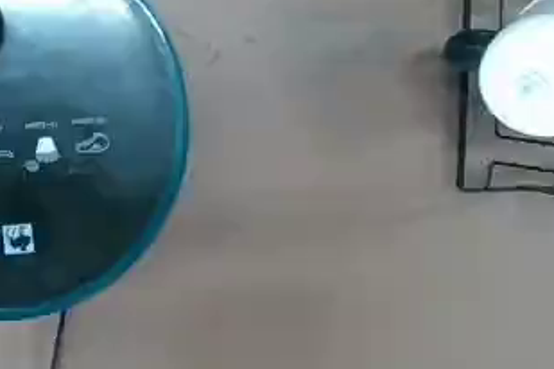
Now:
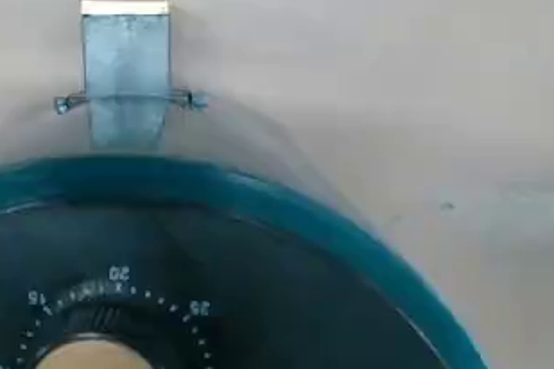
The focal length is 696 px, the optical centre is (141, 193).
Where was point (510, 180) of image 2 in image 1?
[290, 17]
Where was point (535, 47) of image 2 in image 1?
out of view
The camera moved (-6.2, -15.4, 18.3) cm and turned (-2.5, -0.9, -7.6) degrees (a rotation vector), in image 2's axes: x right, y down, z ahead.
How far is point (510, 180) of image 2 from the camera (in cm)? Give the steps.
Match in image 1: (290, 17)
Lens distortion: small
With the camera's turn undone = (290, 17) rotated by (2.5, 0.9, 7.6) degrees = (328, 6)
Parallax in x = 328 - 510 = -182 px
Pixels from centre = 328 - 141 = 187 px
Depth = (focal length * move right - pixels from centre * move ahead) / parallax = (696 * (-6.2) - 187 * 18.3) / (-182) = (-4315.2 - 3422.1) / (-182) = -7737.3 / (-182) = 42.5 cm
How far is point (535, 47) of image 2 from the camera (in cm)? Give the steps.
Match in image 1: out of view, so can't triangulate
Depth by eye ~ 40.3 cm
